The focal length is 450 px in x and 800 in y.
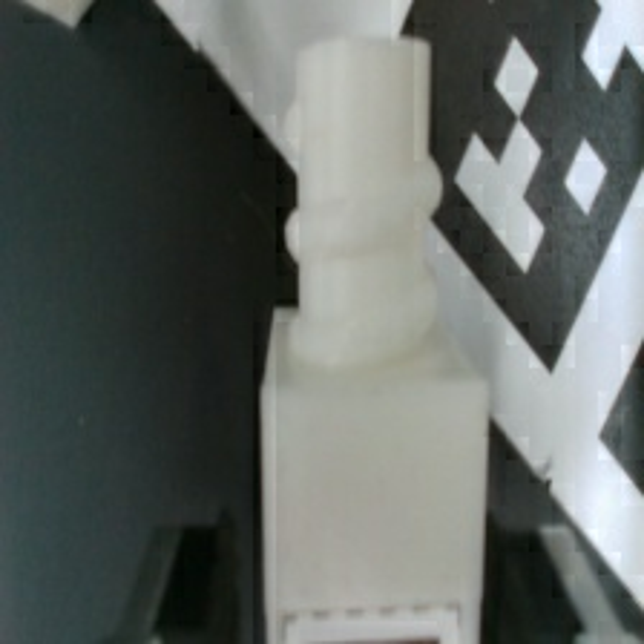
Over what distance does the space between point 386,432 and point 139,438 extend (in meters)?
0.053

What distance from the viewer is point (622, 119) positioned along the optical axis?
0.287 feet

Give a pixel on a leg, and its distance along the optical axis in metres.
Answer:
(360,346), 0.064 metres

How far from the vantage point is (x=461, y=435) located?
0.192 feet

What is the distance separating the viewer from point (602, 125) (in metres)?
0.087

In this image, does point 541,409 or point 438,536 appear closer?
point 438,536

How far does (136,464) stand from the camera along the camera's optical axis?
0.293 feet

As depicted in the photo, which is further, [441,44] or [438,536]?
[441,44]

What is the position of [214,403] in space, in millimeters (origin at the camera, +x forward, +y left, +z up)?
(89, 22, -10)

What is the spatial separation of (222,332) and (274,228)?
0.015 metres

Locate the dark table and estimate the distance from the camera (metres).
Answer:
(116, 288), 0.085 metres

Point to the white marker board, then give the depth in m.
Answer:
[533,145], 0.087 m

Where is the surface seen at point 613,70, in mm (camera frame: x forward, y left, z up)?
(86, -55, 26)

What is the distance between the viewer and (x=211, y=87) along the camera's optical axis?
8.2 centimetres

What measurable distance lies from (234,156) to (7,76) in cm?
4.0

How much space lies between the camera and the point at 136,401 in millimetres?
88

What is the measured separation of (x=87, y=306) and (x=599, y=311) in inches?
3.93

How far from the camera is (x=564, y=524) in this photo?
0.097 meters

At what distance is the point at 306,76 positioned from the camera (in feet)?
0.211
